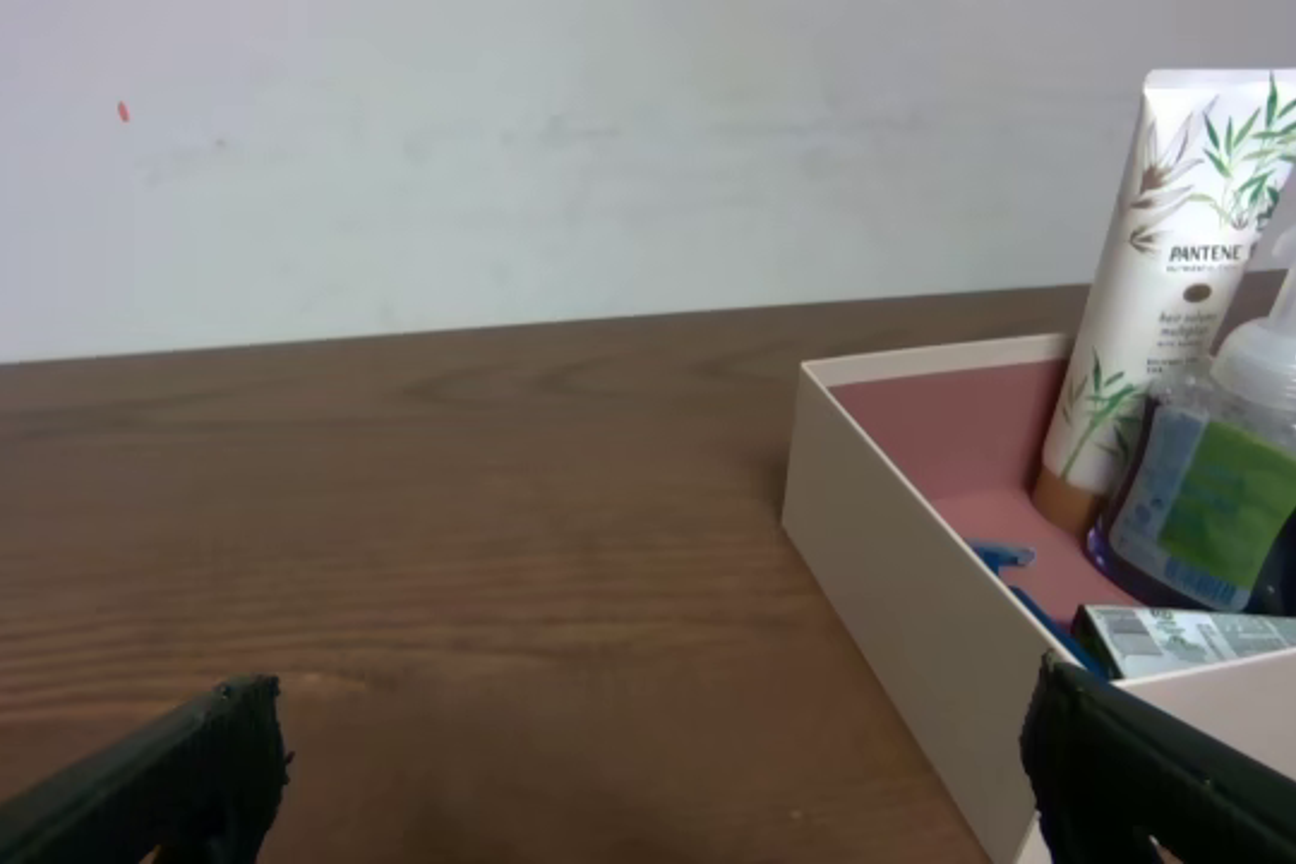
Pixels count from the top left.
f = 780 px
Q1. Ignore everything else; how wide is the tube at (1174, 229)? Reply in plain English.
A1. The width of the tube at (1174, 229) is 5.9 cm.

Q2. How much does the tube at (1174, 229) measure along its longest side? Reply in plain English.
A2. Based on the photo, the length of the tube at (1174, 229) is estimated at 20.6 cm.

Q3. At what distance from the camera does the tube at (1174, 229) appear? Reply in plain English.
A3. From the lens, the tube at (1174, 229) is about 31.4 cm away.

